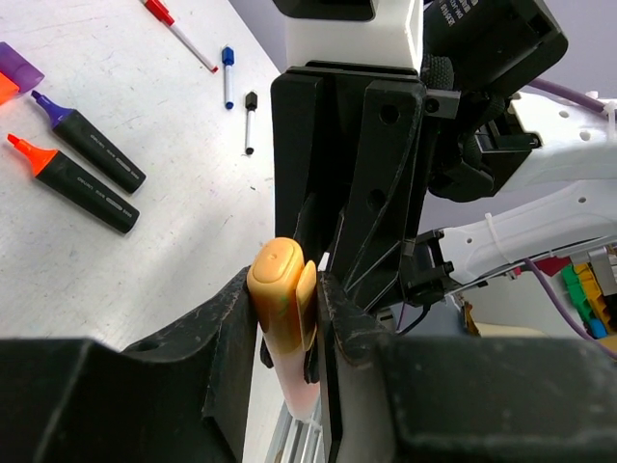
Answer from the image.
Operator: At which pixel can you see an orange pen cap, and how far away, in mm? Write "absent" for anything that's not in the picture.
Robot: 280,294, 115mm
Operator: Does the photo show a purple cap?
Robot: yes
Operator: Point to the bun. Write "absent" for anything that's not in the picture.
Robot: absent
